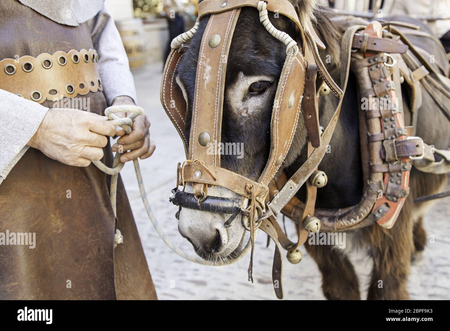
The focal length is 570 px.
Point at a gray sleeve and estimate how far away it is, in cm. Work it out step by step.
Pixel: (111, 58)
Endpoints: (100, 11), (121, 95)
Size in pixels = sqrt((121 - 100)^2 + (95 - 11)^2) = 87 px
True size: about 17.9 cm
Distance from the camera = focal length * true size / size in pixels = 570 * 17.9 / 87 = 117.3 cm
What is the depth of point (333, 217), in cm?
118.5
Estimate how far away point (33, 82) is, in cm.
97.5
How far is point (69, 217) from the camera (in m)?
1.043
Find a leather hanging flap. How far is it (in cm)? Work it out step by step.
Pixel: (211, 86)
Endpoints: (201, 159), (223, 12)
Size in pixels = sqrt((223 - 201)^2 + (159 - 12)^2) = 149 px
True size: about 24.6 cm
Distance from the camera = focal length * true size / size in pixels = 570 * 24.6 / 149 = 94.1 cm
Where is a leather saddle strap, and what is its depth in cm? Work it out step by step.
Pixel: (325, 134)
Endpoints: (277, 215), (363, 26)
Size in pixels = sqrt((363 - 277)^2 + (215 - 26)^2) = 208 px
True size: about 39.4 cm
Distance from the camera = focal length * true size / size in pixels = 570 * 39.4 / 208 = 108.0 cm
